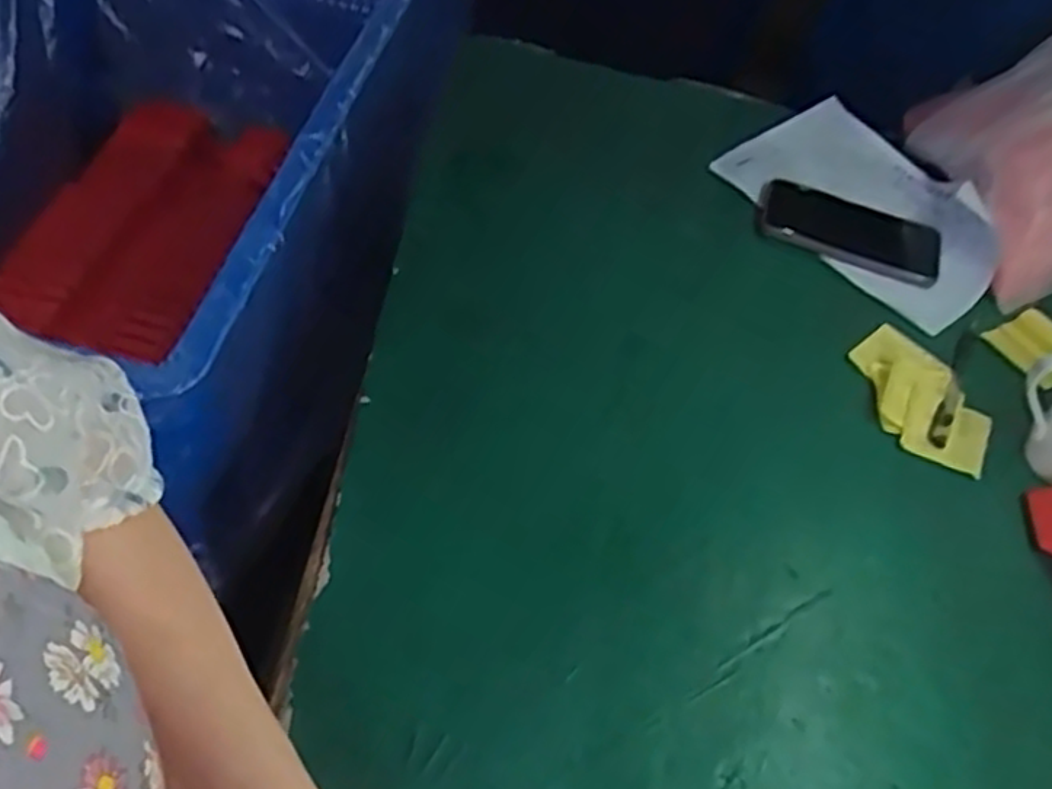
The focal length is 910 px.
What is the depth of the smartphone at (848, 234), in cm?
80.2
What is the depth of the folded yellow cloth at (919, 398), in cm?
70.1
